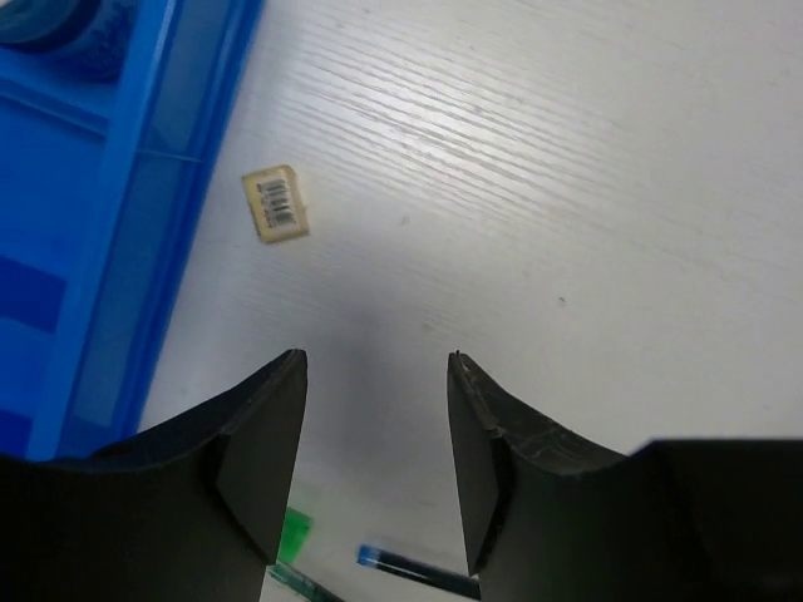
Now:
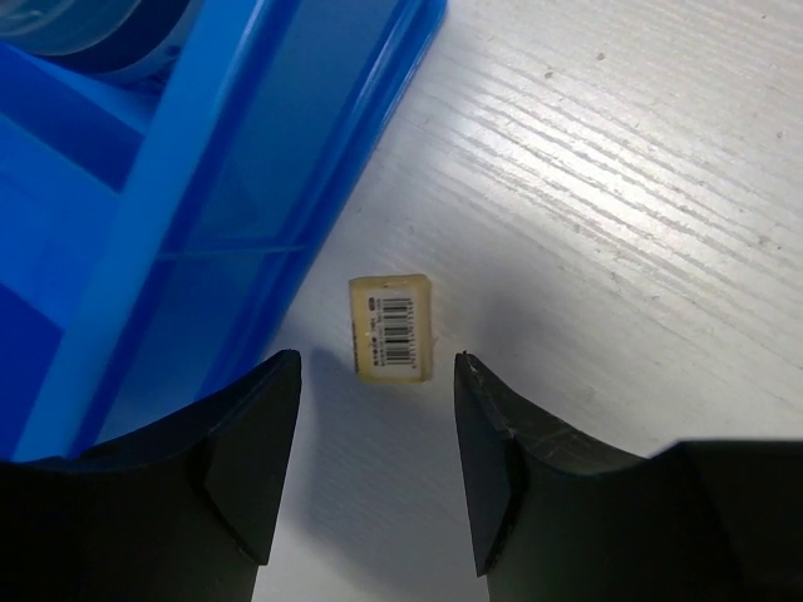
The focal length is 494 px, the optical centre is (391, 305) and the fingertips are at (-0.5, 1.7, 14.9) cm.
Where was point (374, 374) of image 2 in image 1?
[271, 234]
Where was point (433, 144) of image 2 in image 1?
[277, 80]
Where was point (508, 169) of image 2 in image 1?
[328, 89]
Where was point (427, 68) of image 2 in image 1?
[262, 30]
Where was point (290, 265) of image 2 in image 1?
[198, 173]
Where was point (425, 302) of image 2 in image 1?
[294, 184]
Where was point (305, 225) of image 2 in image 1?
[203, 143]
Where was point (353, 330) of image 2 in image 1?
[250, 209]
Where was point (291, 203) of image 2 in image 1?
[193, 127]
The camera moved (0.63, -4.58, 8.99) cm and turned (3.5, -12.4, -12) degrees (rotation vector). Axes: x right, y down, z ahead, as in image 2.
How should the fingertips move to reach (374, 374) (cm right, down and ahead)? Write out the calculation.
Match in image 1: (271, 234)
Lens distortion: small
Corrected for the turn = (271, 234) rotated by (-3.5, 12.4, 12) degrees = (394, 254)
Parallax in y = 254 - 374 = -120 px
Pixels from centre = 254 - 305 = -51 px
Depth = (focal length * move down - pixels from centre * move ahead) / parallax = (494 * (-4.58) - (-51) * 8.99) / (-120) = (-2262.52 - (-458.49)) / (-120) = -1804.03 / (-120) = 15.0 cm
Right of the camera = (x - centre x) * depth / focal length = (374 - 391) * 15.0 / 494 = -0.5 cm
Down from the camera = (y - centre y) * depth / focal length = (374 - 305) * 15.0 / 494 = 2.1 cm
Offset = (right, down, depth) - fingertips = (-0.5, 2.1, 15.0) - (-0.5, 1.7, 14.9) = (0.0, 0.4, 0.1) cm
Is that point where the fingertips would close? yes
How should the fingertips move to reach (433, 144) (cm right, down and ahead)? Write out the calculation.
Match in image 1: (277, 80)
Lens distortion: small, but the point shifts too little to triangulate reliably
Depth by eye: about 15.0 cm
Right of the camera = (x - centre x) * depth / focal length = (433 - 391) * 15.0 / 494 = 1.3 cm
Down from the camera = (y - centre y) * depth / focal length = (144 - 305) * 15.0 / 494 = -4.9 cm
Offset = (right, down, depth) - fingertips = (1.3, -4.9, 15.0) - (-0.5, 1.7, 14.9) = (1.8, -6.6, 0.1) cm
Is that point where the fingertips would close? no
